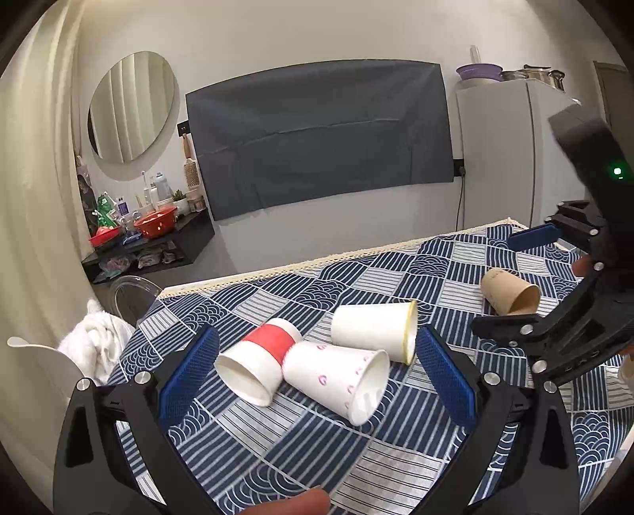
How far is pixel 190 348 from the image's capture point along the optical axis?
0.085m

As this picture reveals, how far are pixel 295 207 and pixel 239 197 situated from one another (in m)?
0.247

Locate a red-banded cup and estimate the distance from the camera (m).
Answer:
(257,363), 0.211 m

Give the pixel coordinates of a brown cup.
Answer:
(509, 295)

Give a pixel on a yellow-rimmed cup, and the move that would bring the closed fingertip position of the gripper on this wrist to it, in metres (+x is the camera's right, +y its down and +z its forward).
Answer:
[374,329], offset (0.059, 0.037, 0.104)

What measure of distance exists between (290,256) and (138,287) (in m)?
0.681

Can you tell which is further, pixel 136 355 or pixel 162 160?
pixel 162 160

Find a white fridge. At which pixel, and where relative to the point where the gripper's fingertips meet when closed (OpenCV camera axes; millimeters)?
(511, 155), offset (755, -434, 522)

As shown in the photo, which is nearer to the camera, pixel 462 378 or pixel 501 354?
pixel 462 378

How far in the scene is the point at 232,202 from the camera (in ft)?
3.298

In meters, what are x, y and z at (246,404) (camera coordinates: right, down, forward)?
(-0.078, 0.163, 0.229)

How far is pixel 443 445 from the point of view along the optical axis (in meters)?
0.148

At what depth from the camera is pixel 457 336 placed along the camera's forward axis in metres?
0.265

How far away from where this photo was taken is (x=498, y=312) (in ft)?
0.835

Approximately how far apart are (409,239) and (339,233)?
35.7 centimetres

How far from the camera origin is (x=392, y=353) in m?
0.225

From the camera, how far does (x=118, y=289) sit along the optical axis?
28.08 inches

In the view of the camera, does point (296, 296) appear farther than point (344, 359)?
Yes

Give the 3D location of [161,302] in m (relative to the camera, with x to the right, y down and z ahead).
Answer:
(-0.335, 0.095, 0.444)

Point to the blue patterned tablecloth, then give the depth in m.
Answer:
(300,452), 0.173 m

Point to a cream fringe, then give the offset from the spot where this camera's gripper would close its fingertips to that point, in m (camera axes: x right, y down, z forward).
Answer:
[317, 264], offset (0.002, -0.023, 0.369)

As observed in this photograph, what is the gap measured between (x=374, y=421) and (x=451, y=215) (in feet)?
3.851

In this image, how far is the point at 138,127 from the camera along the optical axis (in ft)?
2.511
